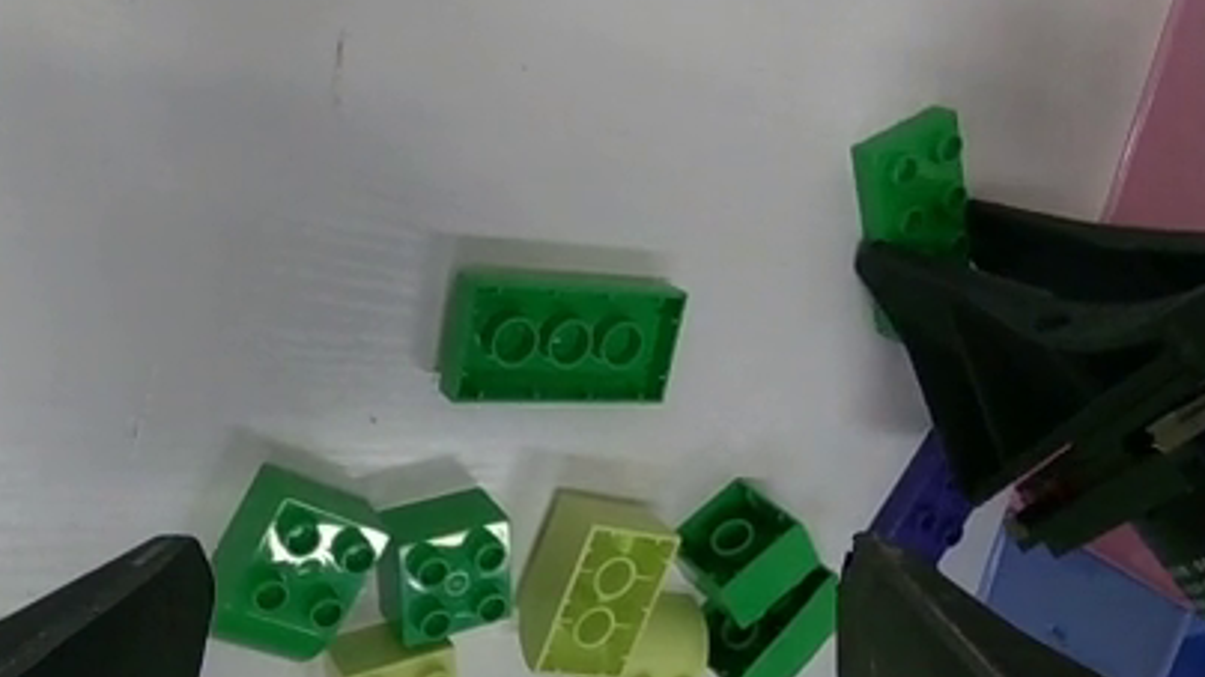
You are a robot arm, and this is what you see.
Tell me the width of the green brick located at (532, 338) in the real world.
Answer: ~3.5 centimeters
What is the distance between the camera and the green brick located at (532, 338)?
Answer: ~29.6 centimeters
